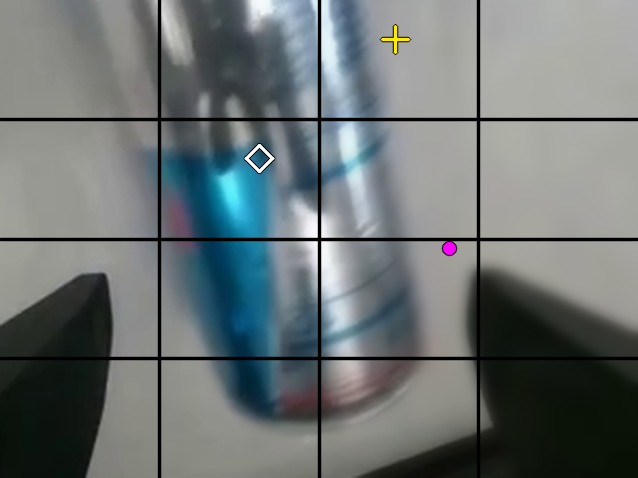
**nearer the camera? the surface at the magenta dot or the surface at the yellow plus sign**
the surface at the yellow plus sign

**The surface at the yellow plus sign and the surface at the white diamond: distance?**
0.071 m

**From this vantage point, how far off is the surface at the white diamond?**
0.125 m

